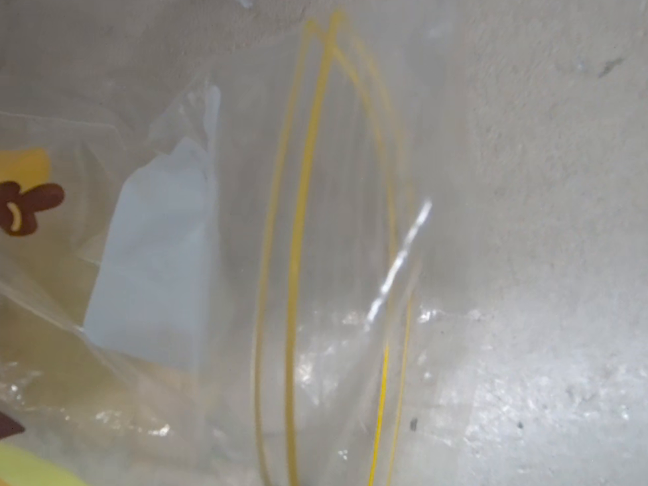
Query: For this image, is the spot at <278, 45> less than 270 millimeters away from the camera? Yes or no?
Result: Yes
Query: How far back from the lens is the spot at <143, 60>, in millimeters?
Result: 141 millimeters
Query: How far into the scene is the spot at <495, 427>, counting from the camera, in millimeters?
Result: 141 millimeters
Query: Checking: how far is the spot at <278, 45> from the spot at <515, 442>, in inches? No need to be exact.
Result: 5 inches
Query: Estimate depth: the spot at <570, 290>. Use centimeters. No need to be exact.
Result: 13 centimeters
